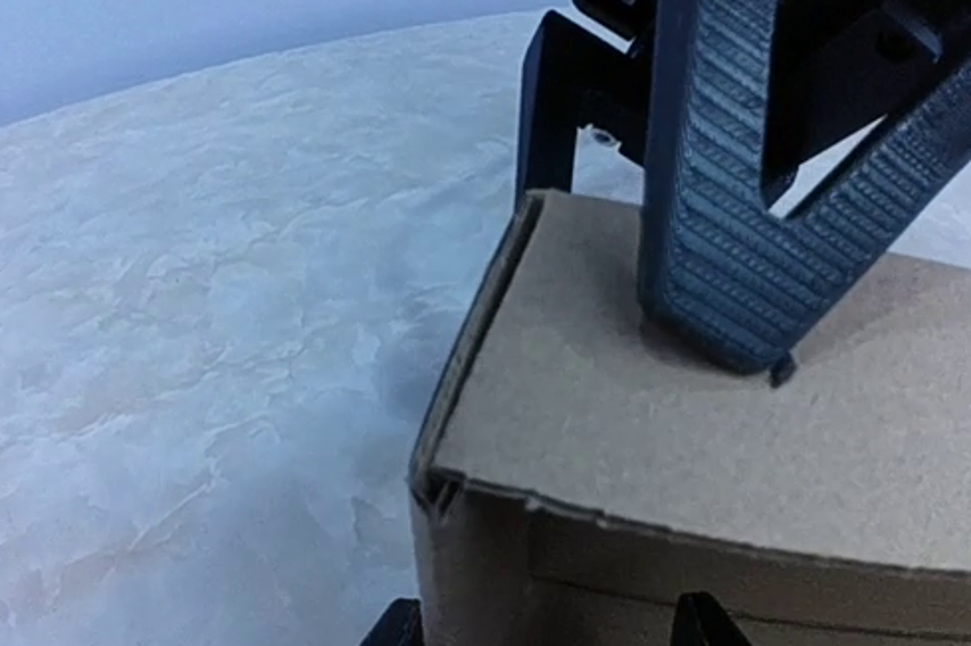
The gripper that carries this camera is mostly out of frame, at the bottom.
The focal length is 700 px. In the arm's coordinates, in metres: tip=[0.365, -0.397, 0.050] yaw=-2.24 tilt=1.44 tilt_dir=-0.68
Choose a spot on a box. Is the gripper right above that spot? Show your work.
Box: at (930, 524)
Where the gripper would land: (552, 624)
Error right in the image ≈ 0.035 m
Error up in the image ≈ -0.015 m (measured in the arm's xy plane; from this camera angle, the point appears above the landing spot)
Image right, in the arm's axes = (cos(yaw), sin(yaw)) = (cos(-2.24), sin(-2.24)) = (-0.620, -0.784)
Image up, in the arm's axes = (-sin(yaw), cos(yaw)) = (0.784, -0.620)
Move = error right × image right + error up × image up = 0.035 × (-0.620, -0.784) + (-0.015) × (0.784, -0.620) = (-0.033, -0.018) m
Target = tip + move = (0.365, -0.397) + (-0.033, -0.018) = (0.332, -0.415) m
Length of the move = √((-0.033)² + (-0.018)²) = 0.038 m
Lined up (within 0.02 m)? 0.038 ≥ 0.02, so no
